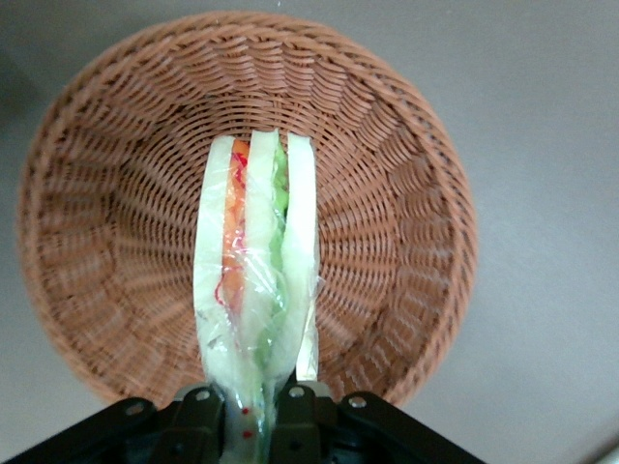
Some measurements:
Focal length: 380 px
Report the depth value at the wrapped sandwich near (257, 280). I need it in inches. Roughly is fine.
About 5 inches.
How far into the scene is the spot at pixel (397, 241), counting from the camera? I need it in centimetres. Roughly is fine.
It's about 28 centimetres away.
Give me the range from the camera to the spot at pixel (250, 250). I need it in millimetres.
I'd say 135 millimetres.
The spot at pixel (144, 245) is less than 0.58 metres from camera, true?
yes
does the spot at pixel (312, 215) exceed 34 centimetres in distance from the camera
no
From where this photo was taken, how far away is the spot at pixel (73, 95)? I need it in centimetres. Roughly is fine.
The spot at pixel (73, 95) sits about 21 centimetres away.
